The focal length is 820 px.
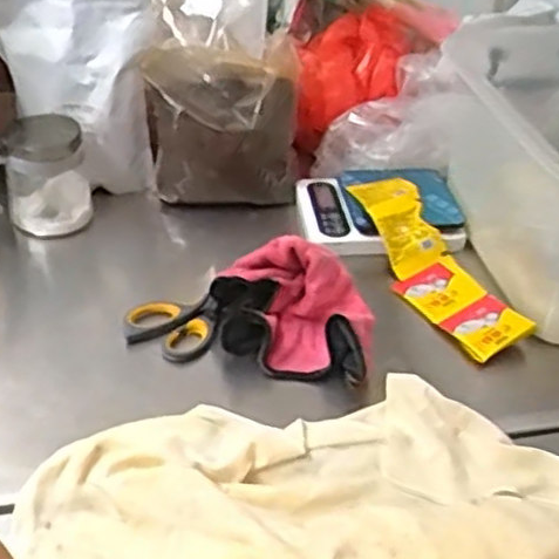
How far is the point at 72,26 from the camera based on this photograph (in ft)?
2.86

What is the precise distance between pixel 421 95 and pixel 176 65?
0.921 feet

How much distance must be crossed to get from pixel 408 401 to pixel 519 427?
0.10m

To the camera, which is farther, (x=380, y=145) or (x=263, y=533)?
(x=380, y=145)

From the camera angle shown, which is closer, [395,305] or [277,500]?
[277,500]

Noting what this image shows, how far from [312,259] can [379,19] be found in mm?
405

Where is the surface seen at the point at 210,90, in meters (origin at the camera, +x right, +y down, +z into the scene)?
(-0.077, -0.211, 0.923)

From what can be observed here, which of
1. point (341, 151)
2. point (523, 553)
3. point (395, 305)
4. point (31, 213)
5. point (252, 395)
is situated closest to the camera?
point (523, 553)

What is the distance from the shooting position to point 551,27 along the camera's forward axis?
0.90 m

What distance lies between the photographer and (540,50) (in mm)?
888

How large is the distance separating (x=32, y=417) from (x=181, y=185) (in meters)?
0.34

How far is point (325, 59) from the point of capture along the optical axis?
0.96m

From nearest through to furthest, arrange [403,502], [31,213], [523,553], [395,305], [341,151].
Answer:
[523,553], [403,502], [395,305], [31,213], [341,151]

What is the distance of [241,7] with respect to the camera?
1036 mm

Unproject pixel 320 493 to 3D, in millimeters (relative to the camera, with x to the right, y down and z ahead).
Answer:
(31, 164, 615)

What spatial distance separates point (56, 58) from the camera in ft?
2.91

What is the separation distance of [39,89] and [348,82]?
13.85 inches

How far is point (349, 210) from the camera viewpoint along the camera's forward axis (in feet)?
2.93

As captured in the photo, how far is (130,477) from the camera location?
0.61 meters

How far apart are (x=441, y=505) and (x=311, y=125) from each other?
535 mm

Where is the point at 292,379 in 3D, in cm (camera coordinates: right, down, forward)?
(1.2, 8.9, 72.6)

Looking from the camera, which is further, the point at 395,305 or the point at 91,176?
the point at 91,176

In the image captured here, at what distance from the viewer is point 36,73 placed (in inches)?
35.25
